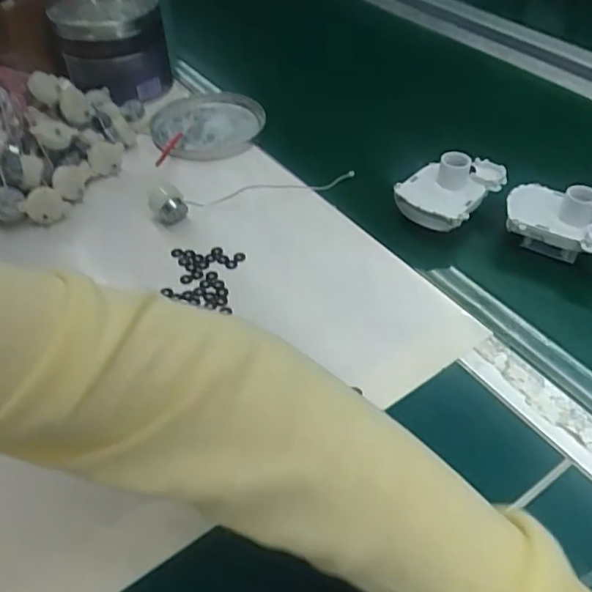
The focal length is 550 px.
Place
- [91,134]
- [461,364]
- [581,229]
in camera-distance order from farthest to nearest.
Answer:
1. [91,134]
2. [581,229]
3. [461,364]

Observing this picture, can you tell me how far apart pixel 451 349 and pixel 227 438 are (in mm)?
235

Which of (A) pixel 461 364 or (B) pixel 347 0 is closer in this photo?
(A) pixel 461 364

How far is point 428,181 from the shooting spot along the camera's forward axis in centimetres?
52.7

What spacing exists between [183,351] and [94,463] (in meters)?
0.06

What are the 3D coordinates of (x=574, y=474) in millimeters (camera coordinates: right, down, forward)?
(179, 115, 356)

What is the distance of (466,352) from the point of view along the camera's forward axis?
1.377ft

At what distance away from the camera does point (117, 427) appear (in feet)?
0.78

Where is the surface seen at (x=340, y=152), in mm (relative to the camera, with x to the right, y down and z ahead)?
(127, -410, 1584)

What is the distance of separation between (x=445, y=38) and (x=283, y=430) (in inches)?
33.60

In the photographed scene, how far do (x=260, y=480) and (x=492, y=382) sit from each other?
0.768ft

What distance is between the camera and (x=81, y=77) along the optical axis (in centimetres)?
63.9

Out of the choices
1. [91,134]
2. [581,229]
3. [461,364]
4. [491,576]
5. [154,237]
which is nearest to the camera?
[491,576]

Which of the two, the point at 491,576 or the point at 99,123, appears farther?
the point at 99,123

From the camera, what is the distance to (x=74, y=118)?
1.863ft

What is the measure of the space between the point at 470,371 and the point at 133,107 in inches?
17.83

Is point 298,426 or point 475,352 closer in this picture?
point 298,426

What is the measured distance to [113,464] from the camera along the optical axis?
0.24 meters

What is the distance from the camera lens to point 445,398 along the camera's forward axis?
0.40 metres

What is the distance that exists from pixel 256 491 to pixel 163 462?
0.04 m

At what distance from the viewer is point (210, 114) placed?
65.0cm

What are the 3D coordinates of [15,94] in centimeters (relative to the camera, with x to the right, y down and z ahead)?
(-27.4, -19.7, 54.1)

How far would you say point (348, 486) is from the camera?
0.741 ft
